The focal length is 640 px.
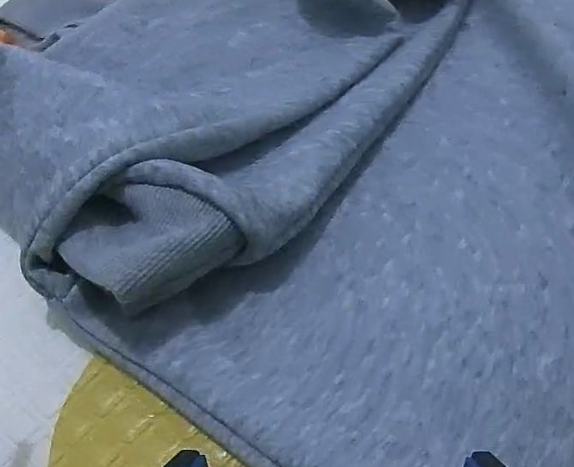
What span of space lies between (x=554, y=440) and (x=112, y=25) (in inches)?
12.70

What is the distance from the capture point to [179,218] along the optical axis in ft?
0.808

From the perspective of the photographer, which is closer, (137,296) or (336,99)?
(137,296)

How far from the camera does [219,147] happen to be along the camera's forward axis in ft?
0.900

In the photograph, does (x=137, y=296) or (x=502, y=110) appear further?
(x=502, y=110)

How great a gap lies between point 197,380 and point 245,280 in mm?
46

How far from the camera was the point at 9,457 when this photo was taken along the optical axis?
22.7 cm

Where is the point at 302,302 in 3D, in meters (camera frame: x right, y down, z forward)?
(0.006, 0.026, 0.241)

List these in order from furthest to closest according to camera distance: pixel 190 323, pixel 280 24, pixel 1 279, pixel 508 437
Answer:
pixel 280 24 > pixel 1 279 > pixel 190 323 > pixel 508 437

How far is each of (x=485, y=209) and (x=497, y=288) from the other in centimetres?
4.1

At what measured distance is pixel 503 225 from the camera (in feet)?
0.847

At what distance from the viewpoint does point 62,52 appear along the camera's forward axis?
1.151 feet

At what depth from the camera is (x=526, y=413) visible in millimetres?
204

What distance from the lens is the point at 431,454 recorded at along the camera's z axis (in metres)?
0.197

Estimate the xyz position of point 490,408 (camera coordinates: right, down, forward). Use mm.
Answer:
(69, 58, 206)

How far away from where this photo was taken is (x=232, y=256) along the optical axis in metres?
0.249

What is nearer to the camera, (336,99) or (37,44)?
(336,99)

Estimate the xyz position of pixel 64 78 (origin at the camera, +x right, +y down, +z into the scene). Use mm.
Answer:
(-111, -80, 306)

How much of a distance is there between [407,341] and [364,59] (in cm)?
16.6

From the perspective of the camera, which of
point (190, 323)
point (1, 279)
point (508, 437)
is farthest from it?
point (1, 279)

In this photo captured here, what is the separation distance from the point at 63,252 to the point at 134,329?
4.3 cm

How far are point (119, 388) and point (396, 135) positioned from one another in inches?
6.53

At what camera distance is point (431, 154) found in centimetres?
28.8
